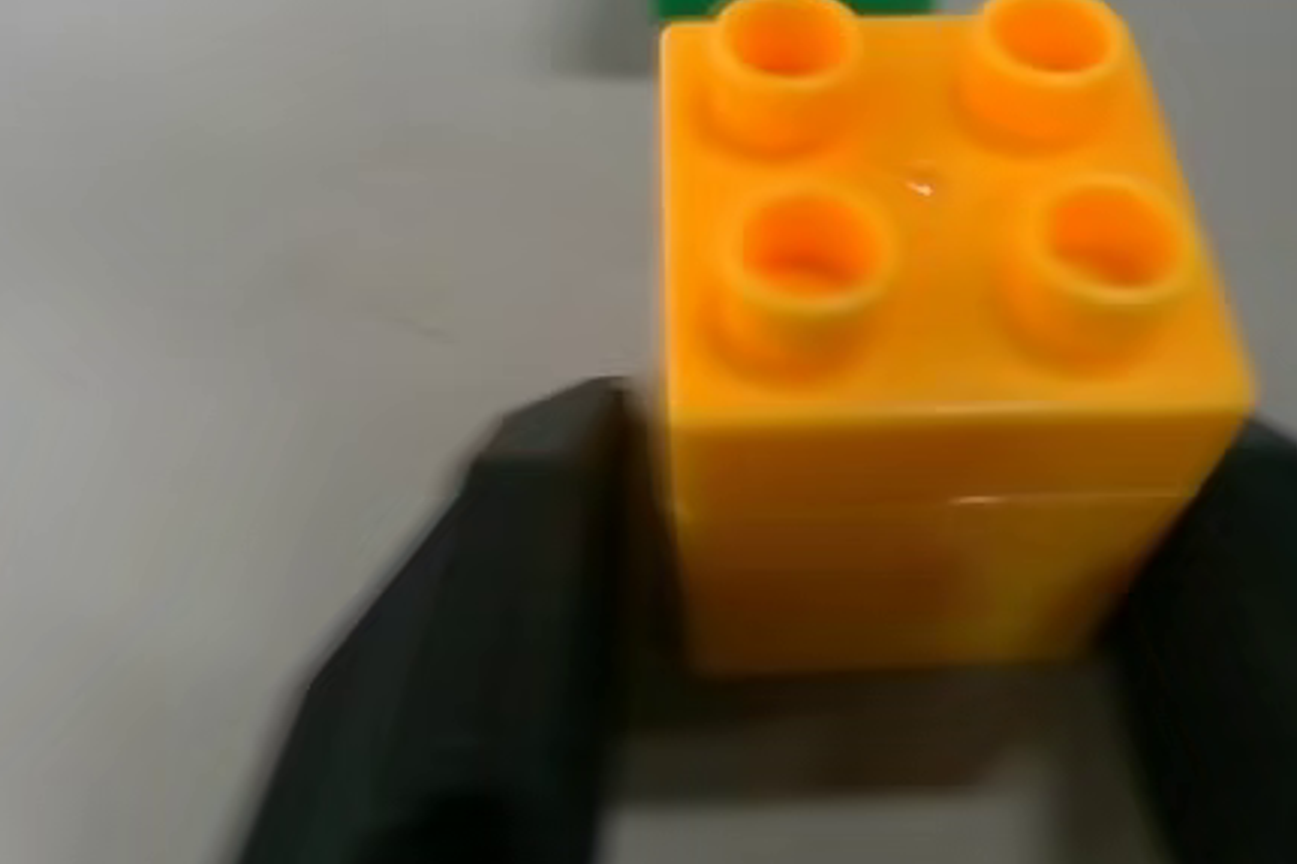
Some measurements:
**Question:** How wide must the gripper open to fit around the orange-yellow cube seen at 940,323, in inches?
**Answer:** I'd estimate 1.3 inches.

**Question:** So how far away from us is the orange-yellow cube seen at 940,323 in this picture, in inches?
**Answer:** Approximately 2.7 inches.

